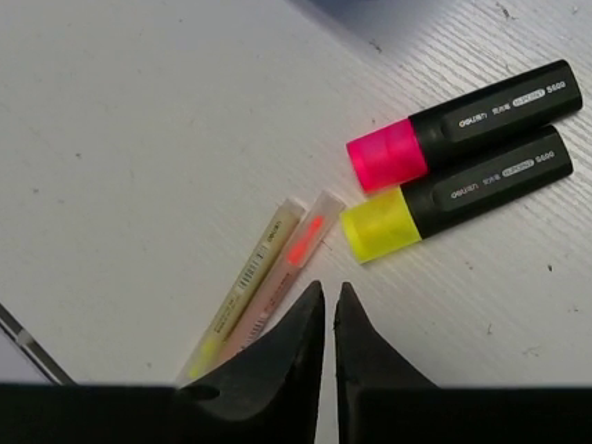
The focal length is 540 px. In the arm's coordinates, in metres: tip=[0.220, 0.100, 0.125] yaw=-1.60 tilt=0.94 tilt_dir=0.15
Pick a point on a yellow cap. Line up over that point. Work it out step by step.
Yellow cap: at (378, 227)
Going straight down, the gripper lands at: (395, 276)
Gap right in the picture ≈ -0.006 m
Gap up in the picture ≈ 0.023 m
Picture right, in the arm's axes = (cos(yaw), sin(yaw)) = (cos(-1.60), sin(-1.60)) = (-0.029, -1.000)
Picture up, in the arm's axes = (-sin(yaw), cos(yaw)) = (1.000, -0.029)
Move = gap right × picture right + gap up × picture up = -0.006 × (-0.029, -1.000) + 0.023 × (1.000, -0.029) = (0.023, 0.005) m
New position = tip + move = (0.220, 0.100) + (0.023, 0.005) = (0.243, 0.105) m
Distance to move = √(0.023² + 0.005²) = 0.024 m
Lined up before the move (within 0.02 m)? 0.024 ≥ 0.02, so no
